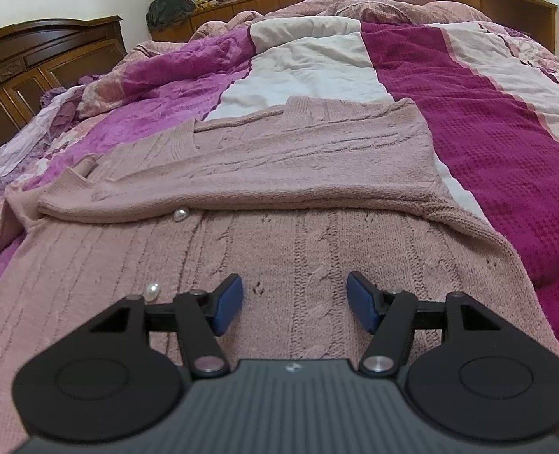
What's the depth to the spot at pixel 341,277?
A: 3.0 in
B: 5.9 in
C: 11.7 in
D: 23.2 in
B
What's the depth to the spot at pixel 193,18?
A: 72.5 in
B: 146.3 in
A
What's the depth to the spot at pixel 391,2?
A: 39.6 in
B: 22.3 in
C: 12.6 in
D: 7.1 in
B
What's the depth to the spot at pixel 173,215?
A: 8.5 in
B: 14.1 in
A
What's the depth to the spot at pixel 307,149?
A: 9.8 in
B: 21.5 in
A
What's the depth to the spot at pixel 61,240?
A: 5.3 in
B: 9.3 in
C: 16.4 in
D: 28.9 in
B
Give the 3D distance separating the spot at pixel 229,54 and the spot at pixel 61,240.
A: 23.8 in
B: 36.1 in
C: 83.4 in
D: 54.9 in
A
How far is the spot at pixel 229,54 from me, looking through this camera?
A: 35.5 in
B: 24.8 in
B
